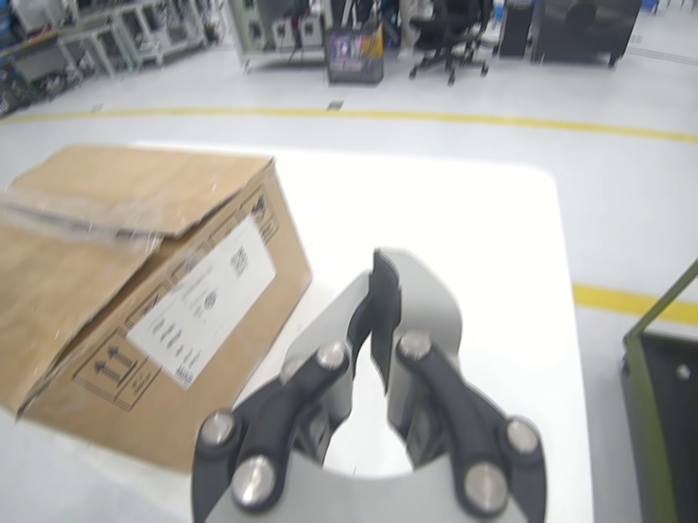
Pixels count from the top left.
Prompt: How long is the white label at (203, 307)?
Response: 12.1 centimeters.

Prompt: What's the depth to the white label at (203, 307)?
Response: 22.7 centimeters.

